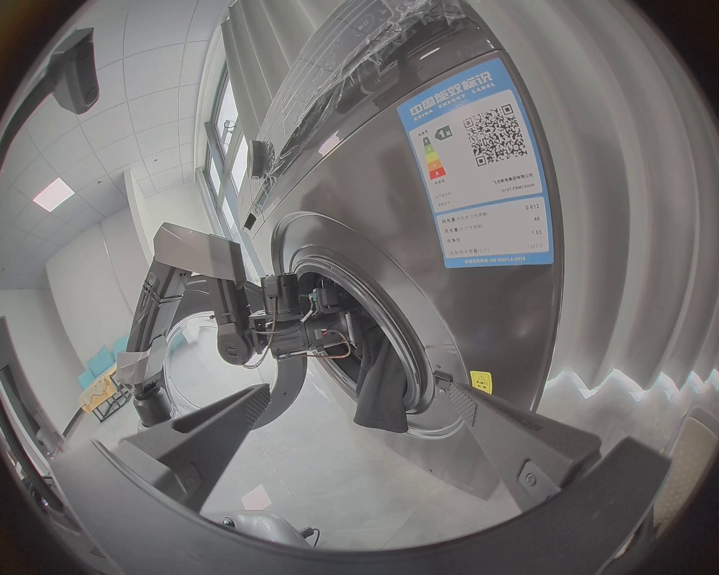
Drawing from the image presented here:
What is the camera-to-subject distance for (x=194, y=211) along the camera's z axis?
2825 millimetres

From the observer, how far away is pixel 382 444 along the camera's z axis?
20.68 inches

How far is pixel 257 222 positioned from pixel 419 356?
379 mm

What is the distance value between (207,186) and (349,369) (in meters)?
4.129

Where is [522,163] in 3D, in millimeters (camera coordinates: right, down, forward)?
(78, -59, 66)

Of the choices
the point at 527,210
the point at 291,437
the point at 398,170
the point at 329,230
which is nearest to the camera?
the point at 527,210

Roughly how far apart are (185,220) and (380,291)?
4.294 meters

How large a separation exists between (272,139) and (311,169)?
8.7 cm

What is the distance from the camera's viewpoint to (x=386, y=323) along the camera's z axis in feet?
0.703

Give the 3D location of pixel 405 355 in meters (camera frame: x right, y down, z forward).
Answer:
(0.053, 0.080, 0.216)

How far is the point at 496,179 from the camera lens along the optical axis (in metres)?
0.079

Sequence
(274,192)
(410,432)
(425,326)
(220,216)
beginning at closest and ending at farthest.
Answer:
(425,326), (274,192), (410,432), (220,216)

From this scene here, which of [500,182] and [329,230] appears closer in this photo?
[500,182]

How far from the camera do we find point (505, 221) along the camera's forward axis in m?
0.086

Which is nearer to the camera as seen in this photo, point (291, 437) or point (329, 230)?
point (329, 230)

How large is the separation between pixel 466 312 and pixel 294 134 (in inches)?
8.58

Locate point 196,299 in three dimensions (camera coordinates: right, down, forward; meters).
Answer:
(-0.368, 0.028, 0.355)

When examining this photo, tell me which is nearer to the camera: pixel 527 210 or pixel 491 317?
pixel 527 210

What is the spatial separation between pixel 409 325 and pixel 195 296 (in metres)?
0.447

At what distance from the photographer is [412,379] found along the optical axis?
22.8 cm

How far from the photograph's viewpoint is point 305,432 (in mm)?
649

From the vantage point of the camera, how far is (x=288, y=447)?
0.591 metres

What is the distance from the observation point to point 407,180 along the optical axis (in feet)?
0.375
